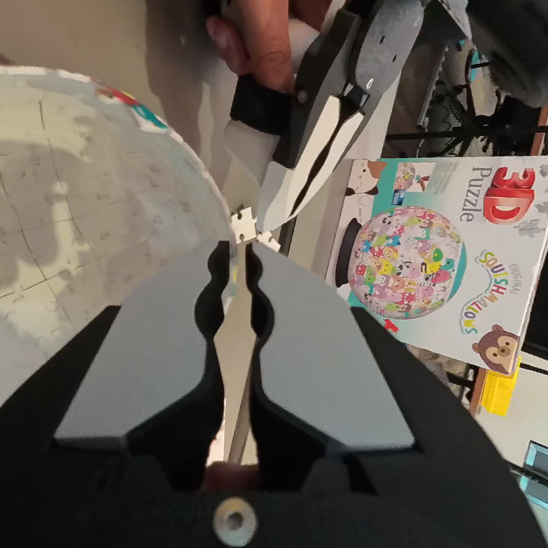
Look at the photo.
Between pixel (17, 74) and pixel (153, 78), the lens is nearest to pixel (17, 74).
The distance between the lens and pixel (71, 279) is 17.3 cm.
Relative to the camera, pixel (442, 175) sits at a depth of 37.8 cm.
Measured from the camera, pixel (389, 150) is 216.6 cm away.
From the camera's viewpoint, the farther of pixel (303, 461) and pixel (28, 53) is pixel (28, 53).
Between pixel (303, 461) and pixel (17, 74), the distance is 11.8 cm.
